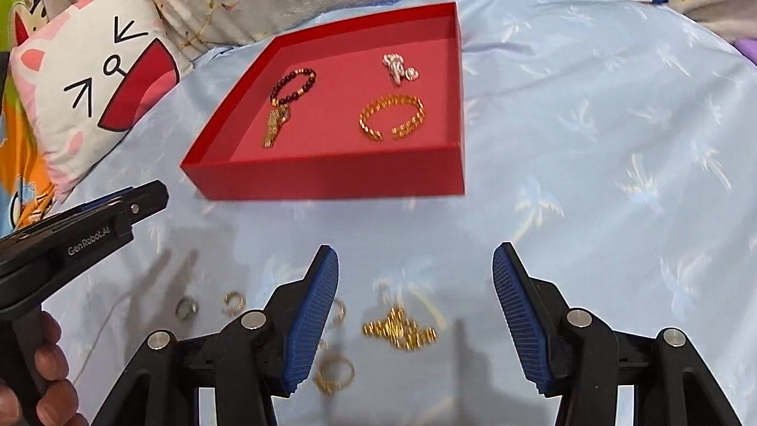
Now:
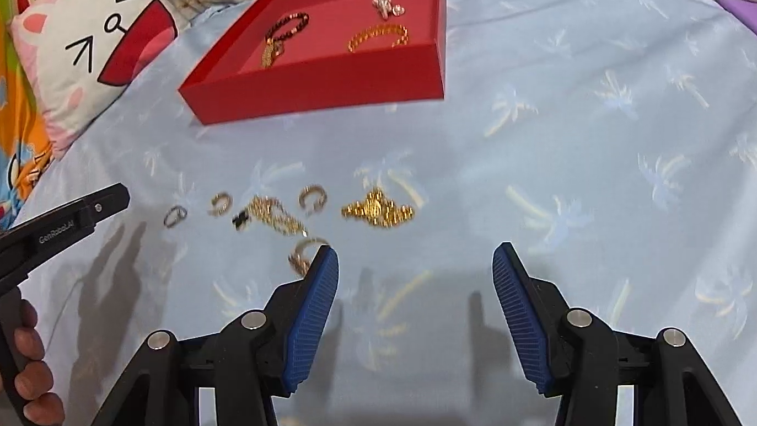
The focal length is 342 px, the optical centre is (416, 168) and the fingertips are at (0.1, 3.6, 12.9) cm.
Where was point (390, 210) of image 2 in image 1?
[413, 331]
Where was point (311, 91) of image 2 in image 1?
[323, 183]
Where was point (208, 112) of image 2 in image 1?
[213, 190]
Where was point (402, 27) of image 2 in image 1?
[417, 99]
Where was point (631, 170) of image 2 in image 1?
[652, 278]
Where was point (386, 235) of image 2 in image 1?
[408, 358]
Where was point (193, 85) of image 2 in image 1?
[194, 165]
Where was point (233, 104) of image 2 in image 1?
[239, 186]
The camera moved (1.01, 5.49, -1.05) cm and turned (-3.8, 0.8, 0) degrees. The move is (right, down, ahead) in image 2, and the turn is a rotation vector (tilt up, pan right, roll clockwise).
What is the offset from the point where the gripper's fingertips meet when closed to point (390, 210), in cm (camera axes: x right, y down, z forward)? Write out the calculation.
Same point in image 1: (413, 331)
Lens distortion: too large to triangulate
Depth: about 19.1 cm
Right of the camera = (x - centre x) * depth / focal length = (390 - 416) * 19.1 / 342 = -1.5 cm
Down from the camera = (y - centre y) * depth / focal length = (210 - 168) * 19.1 / 342 = 2.3 cm
From the fingertips = (right, down, depth) - fingertips = (-1.5, 2.3, 19.1) - (0.1, 3.6, 12.9) = (-1.6, -1.3, 6.2) cm
Would the fingertips close on that exact spot? no
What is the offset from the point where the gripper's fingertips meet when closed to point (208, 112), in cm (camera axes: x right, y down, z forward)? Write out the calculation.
Same point in image 1: (213, 190)
Lens distortion: too large to triangulate
Depth: about 27.7 cm
Right of the camera: about -19.6 cm
Down from the camera: about -5.3 cm
From the fingertips = (right, down, depth) - fingertips = (-19.6, -5.3, 27.7) - (0.1, 3.6, 12.9) = (-19.7, -8.9, 14.8) cm
Would the fingertips close on that exact spot? no
